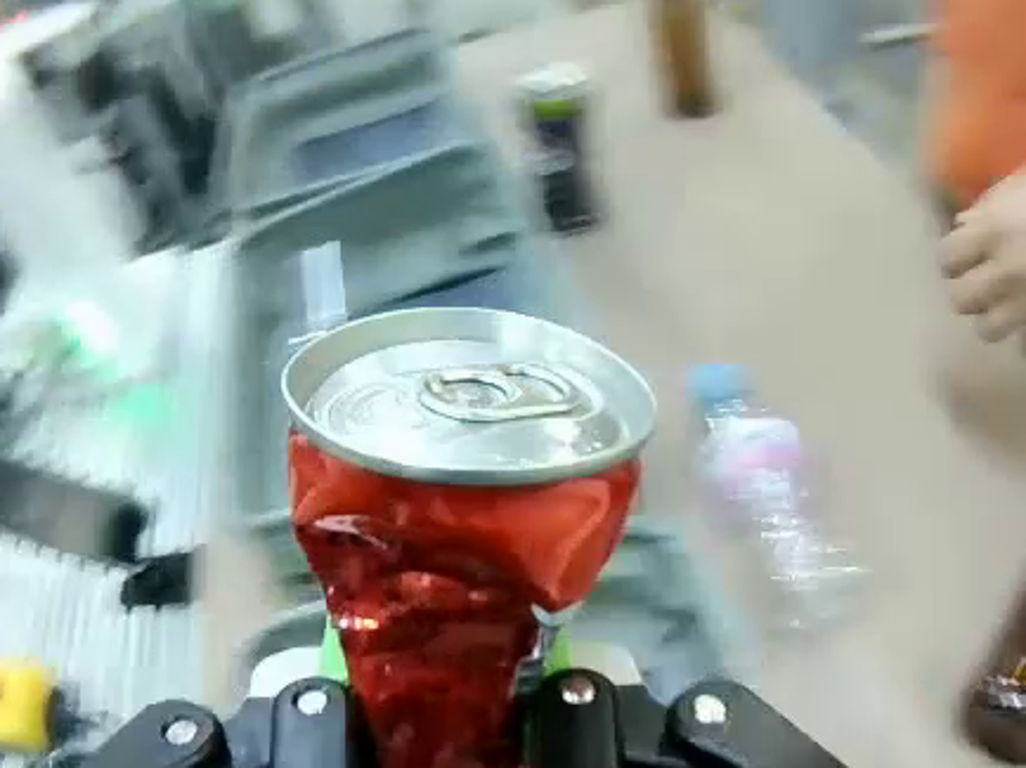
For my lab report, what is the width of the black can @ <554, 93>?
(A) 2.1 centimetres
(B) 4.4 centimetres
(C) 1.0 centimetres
B
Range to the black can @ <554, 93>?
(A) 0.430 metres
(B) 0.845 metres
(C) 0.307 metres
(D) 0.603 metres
D
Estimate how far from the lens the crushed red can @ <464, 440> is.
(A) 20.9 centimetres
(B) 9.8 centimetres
B
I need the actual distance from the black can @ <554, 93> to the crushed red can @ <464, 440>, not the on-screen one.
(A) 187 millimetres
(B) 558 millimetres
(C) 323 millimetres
B
